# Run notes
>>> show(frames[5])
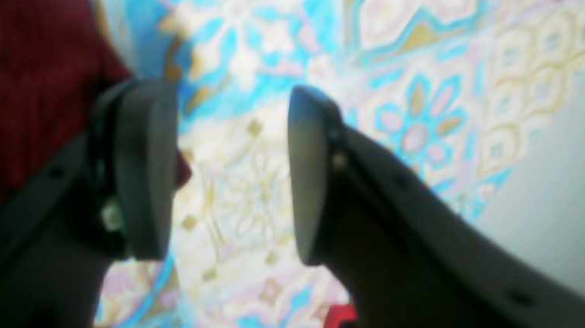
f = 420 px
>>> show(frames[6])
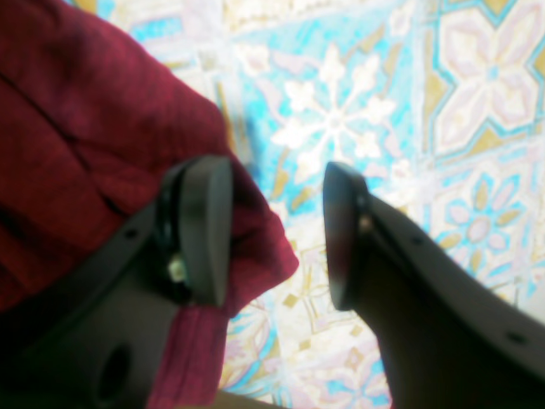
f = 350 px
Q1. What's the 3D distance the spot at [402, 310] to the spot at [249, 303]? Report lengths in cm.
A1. 11.7

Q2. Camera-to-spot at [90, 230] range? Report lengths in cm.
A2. 12.0

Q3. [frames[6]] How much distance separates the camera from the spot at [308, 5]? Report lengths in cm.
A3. 13.9

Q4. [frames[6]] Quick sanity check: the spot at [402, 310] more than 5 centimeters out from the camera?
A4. yes

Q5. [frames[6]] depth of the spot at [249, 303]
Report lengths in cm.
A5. 17.9

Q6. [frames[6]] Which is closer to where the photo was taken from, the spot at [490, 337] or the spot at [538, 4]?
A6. spot at [490, 337]

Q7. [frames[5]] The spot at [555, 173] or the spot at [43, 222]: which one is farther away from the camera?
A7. spot at [555, 173]

